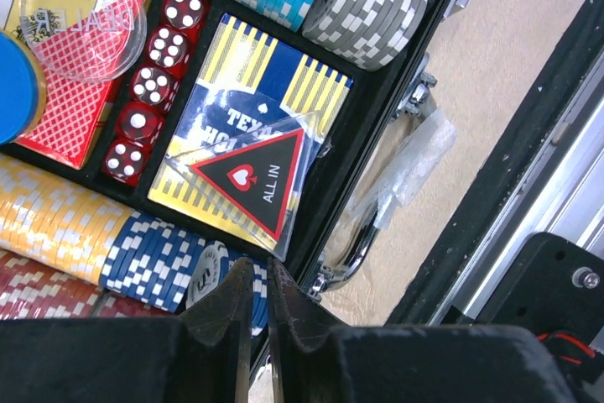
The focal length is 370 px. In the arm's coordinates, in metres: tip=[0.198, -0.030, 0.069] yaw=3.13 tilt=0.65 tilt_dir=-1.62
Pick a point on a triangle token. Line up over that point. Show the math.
Triangle token: at (254, 176)
Where the gripper would land: (258, 249)
Error right in the picture ≈ -0.001 m
Error up in the picture ≈ 0.036 m
Picture right, in the arm's axes = (cos(yaw), sin(yaw)) = (cos(3.13), sin(3.13)) = (-1.000, 0.012)
Picture up, in the arm's axes = (-sin(yaw), cos(yaw)) = (-0.012, -1.000)
Move = error right * picture right + error up * picture up = -0.001 * (-1.000, 0.012) + 0.036 * (-0.012, -1.000) = (0.001, -0.036) m
New position = tip + move = (0.198, -0.030) + (0.001, -0.036) = (0.199, -0.066) m
Distance to move = sqrt(0.001^2 + (-0.036)^2) = 0.036 m
Lined up before the move (within 0.02 m)? 0.036 >= 0.02, so no
